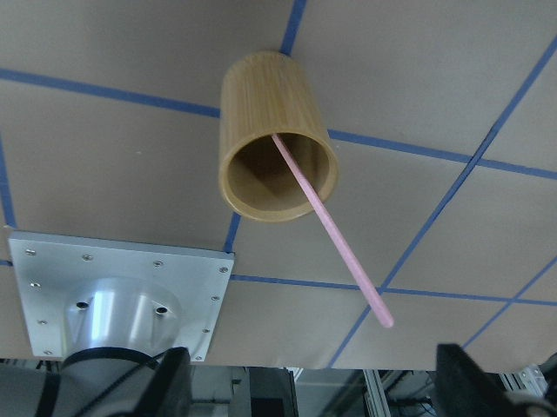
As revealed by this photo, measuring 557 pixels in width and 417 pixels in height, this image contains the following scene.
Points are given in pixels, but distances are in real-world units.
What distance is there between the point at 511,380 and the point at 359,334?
0.456m

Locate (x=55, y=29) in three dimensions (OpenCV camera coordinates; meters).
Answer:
(-0.175, -0.139, 0.314)

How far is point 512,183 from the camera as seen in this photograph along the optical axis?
0.478 meters

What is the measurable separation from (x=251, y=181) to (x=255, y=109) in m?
0.066

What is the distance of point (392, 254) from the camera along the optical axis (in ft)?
1.784

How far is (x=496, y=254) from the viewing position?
1.861 ft

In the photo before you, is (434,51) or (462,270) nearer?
(434,51)

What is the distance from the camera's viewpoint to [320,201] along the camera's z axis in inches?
11.47

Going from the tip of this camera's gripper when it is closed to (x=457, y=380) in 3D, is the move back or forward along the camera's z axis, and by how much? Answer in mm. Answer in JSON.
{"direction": "back", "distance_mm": 32}

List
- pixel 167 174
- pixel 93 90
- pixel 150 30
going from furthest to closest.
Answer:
1. pixel 167 174
2. pixel 93 90
3. pixel 150 30

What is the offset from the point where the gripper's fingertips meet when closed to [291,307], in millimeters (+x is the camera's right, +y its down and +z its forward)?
(4, 89, 440)

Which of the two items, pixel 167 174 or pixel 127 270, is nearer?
pixel 167 174

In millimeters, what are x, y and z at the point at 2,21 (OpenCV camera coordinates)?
(-212, -143, 306)

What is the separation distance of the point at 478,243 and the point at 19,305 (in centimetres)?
61.5

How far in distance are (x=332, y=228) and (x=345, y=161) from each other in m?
0.176

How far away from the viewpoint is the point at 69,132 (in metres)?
0.374

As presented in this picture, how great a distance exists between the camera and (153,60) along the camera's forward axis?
33.8 cm

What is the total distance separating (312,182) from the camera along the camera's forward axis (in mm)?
303

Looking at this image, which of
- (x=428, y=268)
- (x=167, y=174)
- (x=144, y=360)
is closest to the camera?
(x=167, y=174)

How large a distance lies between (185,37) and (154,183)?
158 millimetres

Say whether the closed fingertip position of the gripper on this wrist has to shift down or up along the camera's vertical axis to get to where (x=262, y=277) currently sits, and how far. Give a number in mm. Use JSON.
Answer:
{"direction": "down", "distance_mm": 36}

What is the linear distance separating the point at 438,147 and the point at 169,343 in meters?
0.403

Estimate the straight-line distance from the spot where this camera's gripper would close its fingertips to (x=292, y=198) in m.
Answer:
0.163

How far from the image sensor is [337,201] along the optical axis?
1.532 feet

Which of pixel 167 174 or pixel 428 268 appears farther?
pixel 428 268

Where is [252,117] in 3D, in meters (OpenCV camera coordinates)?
(-0.018, -0.059, 0.265)

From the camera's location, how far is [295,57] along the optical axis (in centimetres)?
34.9
